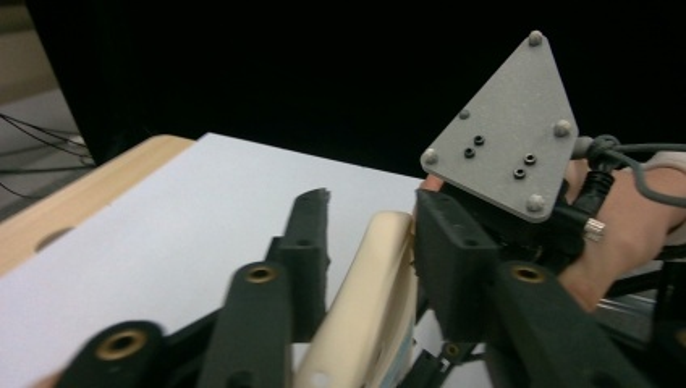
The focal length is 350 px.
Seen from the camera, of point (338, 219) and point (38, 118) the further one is point (38, 118).
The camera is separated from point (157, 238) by 35.8cm.
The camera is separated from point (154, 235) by 36.2cm.
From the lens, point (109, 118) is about 123.9cm away.
